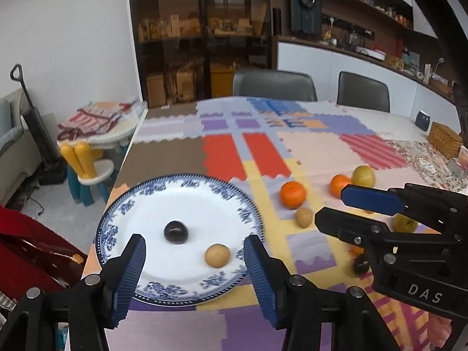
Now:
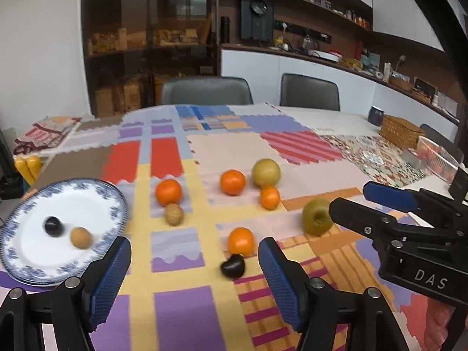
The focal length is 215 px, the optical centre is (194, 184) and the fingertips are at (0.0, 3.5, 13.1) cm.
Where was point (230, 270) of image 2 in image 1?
[360, 268]
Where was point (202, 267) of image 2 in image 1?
[335, 266]
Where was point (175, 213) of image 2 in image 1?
[309, 216]
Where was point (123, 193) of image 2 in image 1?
[245, 193]
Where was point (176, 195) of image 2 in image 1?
[302, 198]
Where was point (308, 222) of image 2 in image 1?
[401, 226]
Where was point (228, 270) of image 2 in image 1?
[358, 268]
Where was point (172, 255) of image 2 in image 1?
[311, 257]
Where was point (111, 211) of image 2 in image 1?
[239, 214]
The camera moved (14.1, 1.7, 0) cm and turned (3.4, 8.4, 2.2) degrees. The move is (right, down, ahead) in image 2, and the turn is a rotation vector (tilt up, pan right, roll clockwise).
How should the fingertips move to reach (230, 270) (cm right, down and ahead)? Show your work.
Match in image 1: (360, 268)
Lens distortion: too large to triangulate
Depth by eye ≈ 20.6 cm
Right of the camera ≈ 3.7 cm
Down from the camera ≈ 8.8 cm
Offset = (right, down, depth) - fingertips = (3.7, 8.8, 20.6) - (0.0, 3.5, 13.1) = (3.7, 5.3, 7.5) cm
Between the fingers? no
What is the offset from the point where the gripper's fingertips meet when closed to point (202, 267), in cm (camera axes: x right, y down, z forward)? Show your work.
Match in image 1: (335, 266)
Lens distortion: too large to triangulate
Depth by eye ≈ 22.9 cm
Right of the camera ≈ 0.9 cm
Down from the camera ≈ 9.3 cm
Offset = (right, down, depth) - fingertips = (0.9, 9.3, 22.9) - (0.0, 3.5, 13.1) = (0.9, 5.8, 9.8) cm
Between the fingers? no
